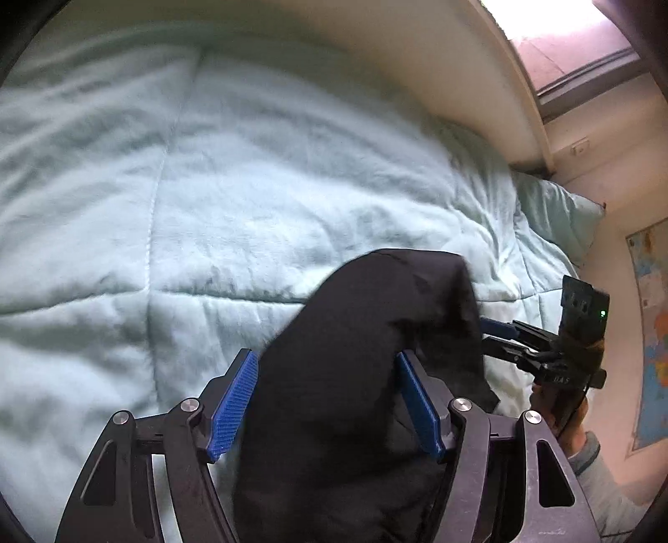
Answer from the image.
Straight-line distance, the pale green quilt at (208, 188) to the surface at (278, 480) (cm)?
17.7
What is the depth value of the surface at (178, 125) (cm)?
13.1
How far away does the surface at (282, 496) sit from the point where this was shot (cm)?
10.2
